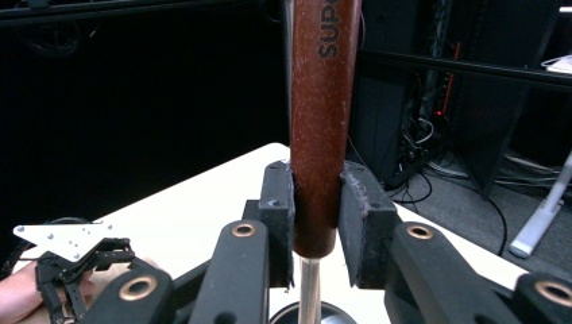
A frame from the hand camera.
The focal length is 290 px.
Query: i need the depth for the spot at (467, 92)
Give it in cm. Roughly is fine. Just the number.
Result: 150
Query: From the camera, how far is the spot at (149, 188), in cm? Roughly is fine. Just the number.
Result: 116
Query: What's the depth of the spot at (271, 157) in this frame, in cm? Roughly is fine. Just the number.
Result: 72
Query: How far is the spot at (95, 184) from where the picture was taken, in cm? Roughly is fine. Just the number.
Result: 103
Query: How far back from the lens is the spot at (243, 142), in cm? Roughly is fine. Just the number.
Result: 140
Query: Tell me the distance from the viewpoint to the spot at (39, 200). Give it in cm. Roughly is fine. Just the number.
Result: 93
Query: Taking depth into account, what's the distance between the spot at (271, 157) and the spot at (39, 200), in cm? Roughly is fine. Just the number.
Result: 80
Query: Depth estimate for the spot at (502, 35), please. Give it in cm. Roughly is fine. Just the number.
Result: 118
